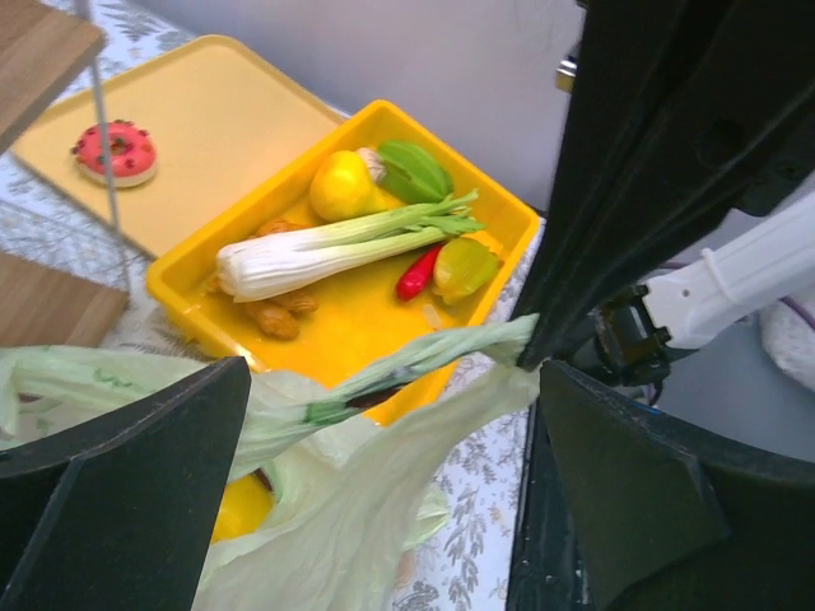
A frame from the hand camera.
Slicing the image top to bottom at a point between the yellow pepper at (465, 266) and the leek, would the yellow pepper at (465, 266) be in the right or left half? right
Using column numbers that increase to the right, is the column of the yellow pepper at (465, 266) the bigger number compared with the leek? yes
